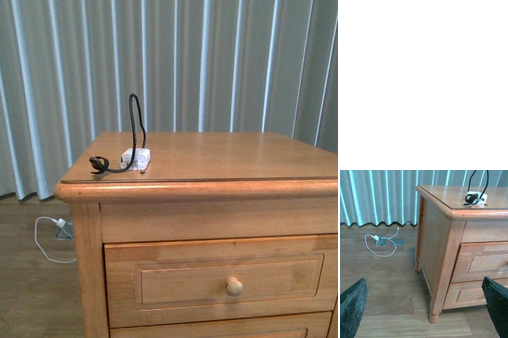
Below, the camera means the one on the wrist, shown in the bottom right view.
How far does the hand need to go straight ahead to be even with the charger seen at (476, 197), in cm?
Around 28.8 cm
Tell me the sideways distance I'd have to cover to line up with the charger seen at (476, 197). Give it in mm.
156 mm right
